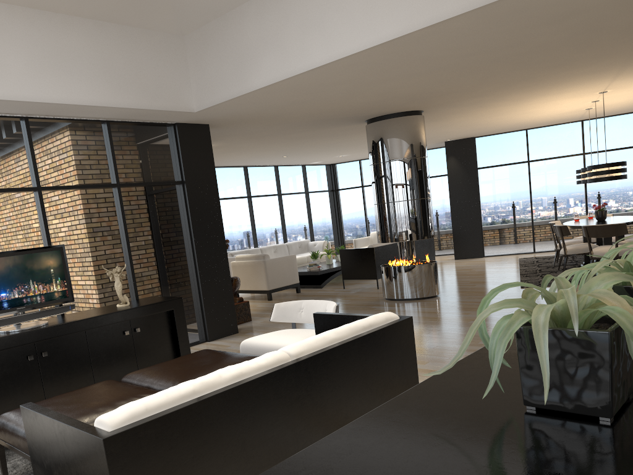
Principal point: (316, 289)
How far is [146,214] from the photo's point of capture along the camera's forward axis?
6429 millimetres

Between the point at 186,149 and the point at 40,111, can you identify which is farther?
the point at 186,149

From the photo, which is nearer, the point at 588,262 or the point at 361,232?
the point at 588,262

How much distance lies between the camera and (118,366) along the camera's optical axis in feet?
17.8

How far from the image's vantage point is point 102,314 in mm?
5248

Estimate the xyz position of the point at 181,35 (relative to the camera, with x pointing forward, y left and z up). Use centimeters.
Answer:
(601, 149, 280)

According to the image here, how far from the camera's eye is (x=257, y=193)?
12.9m

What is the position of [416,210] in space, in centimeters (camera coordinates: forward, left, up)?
(797, -146, 116)

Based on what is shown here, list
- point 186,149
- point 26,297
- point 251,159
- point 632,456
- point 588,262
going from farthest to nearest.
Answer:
point 251,159
point 588,262
point 186,149
point 26,297
point 632,456

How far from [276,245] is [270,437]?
417 inches

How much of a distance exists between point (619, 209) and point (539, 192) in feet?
5.42

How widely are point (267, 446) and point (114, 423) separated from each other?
0.75 metres

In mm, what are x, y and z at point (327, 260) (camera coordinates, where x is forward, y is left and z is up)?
(11761, -233, 641)

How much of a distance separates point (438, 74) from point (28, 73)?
3959mm

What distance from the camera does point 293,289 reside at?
1114cm

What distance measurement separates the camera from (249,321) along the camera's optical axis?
8059mm

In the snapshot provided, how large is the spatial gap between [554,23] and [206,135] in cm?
417

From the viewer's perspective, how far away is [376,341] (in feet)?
10.3

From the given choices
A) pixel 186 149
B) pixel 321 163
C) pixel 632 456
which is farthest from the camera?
pixel 321 163

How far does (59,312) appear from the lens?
5.23 meters

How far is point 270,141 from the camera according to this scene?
920cm

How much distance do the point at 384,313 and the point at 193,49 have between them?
13.8 ft

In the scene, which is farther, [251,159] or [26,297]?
[251,159]
